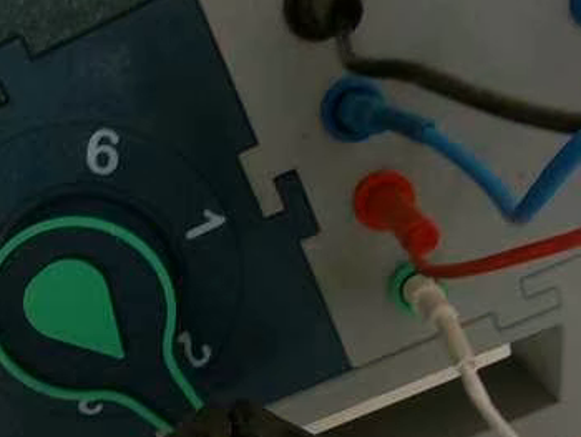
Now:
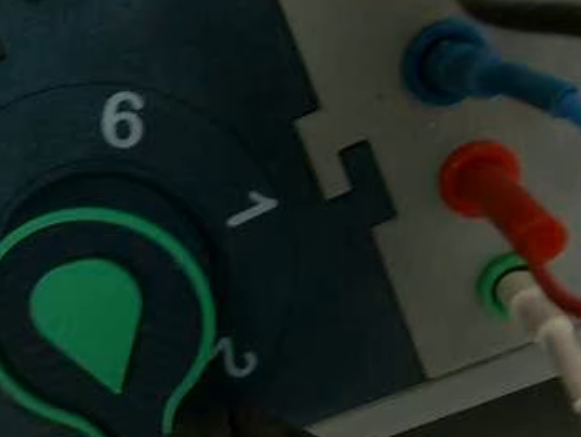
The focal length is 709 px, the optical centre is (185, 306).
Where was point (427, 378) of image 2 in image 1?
[351, 367]
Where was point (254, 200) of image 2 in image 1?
[208, 217]
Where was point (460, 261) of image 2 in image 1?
[373, 268]
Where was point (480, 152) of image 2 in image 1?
[383, 178]
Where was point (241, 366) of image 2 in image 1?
[199, 357]
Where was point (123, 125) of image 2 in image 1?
[103, 156]
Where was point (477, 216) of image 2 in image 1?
[382, 229]
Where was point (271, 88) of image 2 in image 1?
[219, 128]
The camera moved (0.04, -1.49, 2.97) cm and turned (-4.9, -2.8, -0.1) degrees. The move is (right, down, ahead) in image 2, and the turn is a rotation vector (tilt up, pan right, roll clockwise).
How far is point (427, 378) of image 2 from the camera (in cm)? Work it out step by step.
Match in image 1: (351, 367)
Lens distortion: small
With the camera's turn undone = (351, 367) rotated by (4.9, 2.8, 0.1) degrees = (387, 307)
Disparity in y = 307 - 378 = -71 px
Pixels from centre = 307 - 306 = 1 px
Depth = (focal length * move down - pixels from centre * move ahead) / disparity = (709 * (-1.49) - 1 * 2.97) / (-71) = (-1056.41 - 2.97) / (-71) = -1059.38 / (-71) = 14.9 cm
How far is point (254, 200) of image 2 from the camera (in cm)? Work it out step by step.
Match in image 1: (208, 217)
Lens distortion: small
With the camera's turn undone = (208, 217) rotated by (4.9, 2.8, 0.1) degrees = (244, 154)
Disparity in y = 154 - 200 = -46 px
Pixels from centre = 154 - 306 = -152 px
Depth = (focal length * move down - pixels from centre * move ahead) / disparity = (709 * (-1.49) - (-152) * 2.97) / (-46) = (-1056.41 - (-451.44)) / (-46) = -604.97 / (-46) = 13.2 cm
